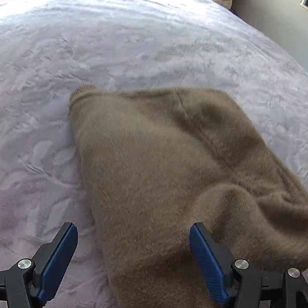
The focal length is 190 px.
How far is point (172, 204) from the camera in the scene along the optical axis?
0.470 feet

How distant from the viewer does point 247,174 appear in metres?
0.178

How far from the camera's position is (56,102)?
24.9 centimetres

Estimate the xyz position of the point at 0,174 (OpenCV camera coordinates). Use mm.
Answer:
(-182, 20, 176)

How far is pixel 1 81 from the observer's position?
10.38 inches

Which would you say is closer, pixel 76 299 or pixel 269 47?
pixel 76 299

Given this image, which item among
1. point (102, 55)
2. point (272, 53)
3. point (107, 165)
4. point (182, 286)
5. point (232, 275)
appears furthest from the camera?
point (272, 53)

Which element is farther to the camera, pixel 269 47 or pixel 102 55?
pixel 269 47

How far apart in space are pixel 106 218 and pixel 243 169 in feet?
0.455

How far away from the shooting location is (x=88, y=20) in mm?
427

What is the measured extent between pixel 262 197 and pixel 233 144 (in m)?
0.061

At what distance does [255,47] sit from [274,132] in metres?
0.385

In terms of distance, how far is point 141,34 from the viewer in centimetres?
39.6

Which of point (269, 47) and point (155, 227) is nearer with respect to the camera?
point (155, 227)

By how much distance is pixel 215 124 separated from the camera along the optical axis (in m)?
0.203

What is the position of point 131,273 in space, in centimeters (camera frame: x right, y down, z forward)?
(-1.3, 8.1, 11.3)

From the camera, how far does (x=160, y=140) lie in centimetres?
18.3

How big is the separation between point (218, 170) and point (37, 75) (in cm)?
32.2

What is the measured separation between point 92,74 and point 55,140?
144mm

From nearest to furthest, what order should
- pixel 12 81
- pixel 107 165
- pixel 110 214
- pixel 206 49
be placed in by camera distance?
pixel 110 214
pixel 107 165
pixel 12 81
pixel 206 49

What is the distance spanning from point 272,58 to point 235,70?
0.836 feet

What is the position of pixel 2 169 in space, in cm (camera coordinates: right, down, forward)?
(-18.2, 1.4, 18.1)

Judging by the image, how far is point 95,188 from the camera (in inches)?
6.14
